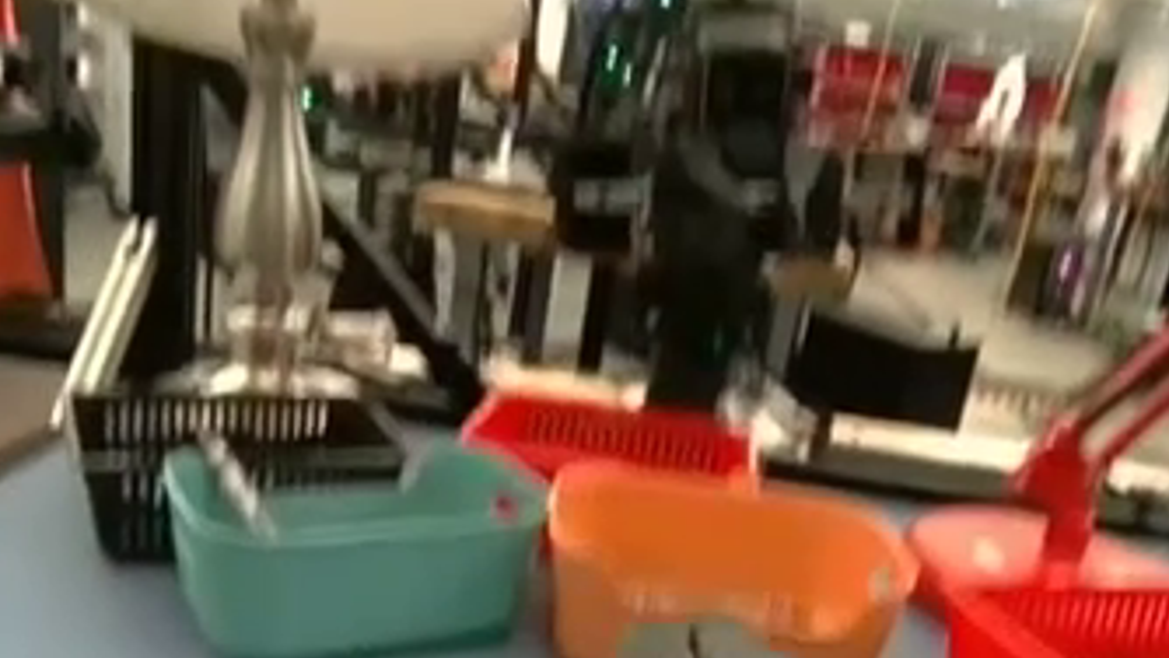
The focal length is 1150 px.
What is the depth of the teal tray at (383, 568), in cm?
45.9
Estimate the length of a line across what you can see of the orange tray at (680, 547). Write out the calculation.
Actual span ≈ 14.4 cm
Edge pixels: (554, 561), (906, 599)
Span in pixels = √((906 − 554)² + (599 − 561)²) = 354 px
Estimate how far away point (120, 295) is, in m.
0.716
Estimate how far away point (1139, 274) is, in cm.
349.2
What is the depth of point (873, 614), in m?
0.465
